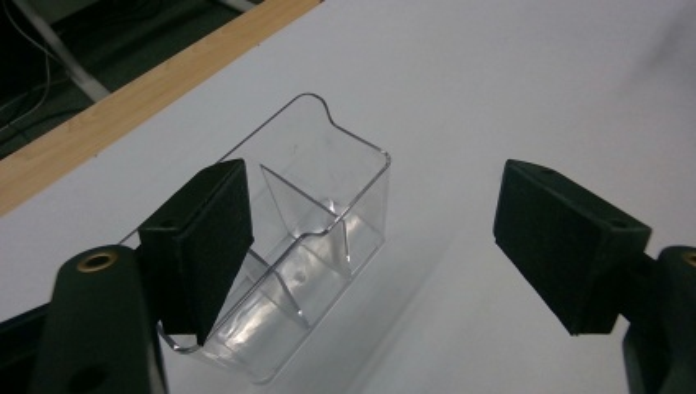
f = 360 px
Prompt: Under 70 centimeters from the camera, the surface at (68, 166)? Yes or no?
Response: Yes

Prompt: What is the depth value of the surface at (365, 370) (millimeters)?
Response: The surface at (365, 370) sits about 211 millimeters away.

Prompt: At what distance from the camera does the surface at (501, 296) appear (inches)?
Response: 9.0 inches from the camera.

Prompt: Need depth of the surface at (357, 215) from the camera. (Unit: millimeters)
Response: Its depth is about 185 millimeters.

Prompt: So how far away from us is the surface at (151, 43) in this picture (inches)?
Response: I'd say 62.2 inches.

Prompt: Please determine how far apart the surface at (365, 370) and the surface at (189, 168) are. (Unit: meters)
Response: About 0.219 meters, straight-line.

